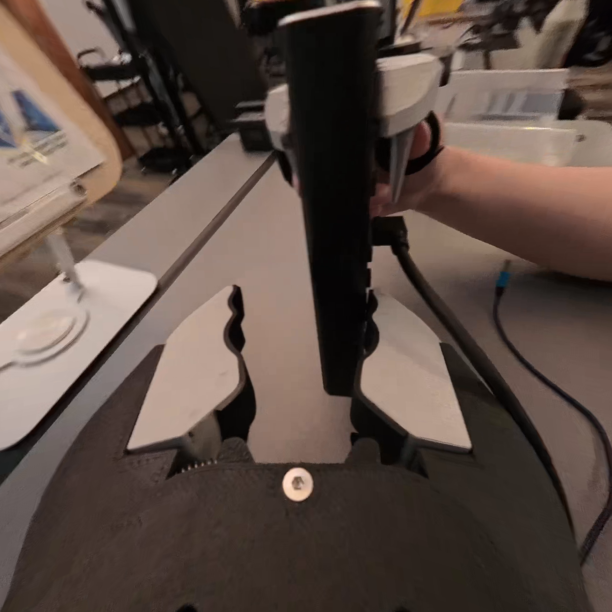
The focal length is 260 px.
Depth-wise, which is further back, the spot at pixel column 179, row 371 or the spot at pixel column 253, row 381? the spot at pixel column 253, row 381
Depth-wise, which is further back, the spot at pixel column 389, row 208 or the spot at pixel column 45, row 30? the spot at pixel column 45, row 30
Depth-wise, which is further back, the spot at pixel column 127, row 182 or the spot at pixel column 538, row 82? the spot at pixel column 127, row 182
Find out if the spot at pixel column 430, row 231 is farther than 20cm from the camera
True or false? true
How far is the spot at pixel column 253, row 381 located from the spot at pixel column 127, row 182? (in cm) 266.6cm
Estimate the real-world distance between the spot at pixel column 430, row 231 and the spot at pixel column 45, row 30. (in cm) 304.1cm
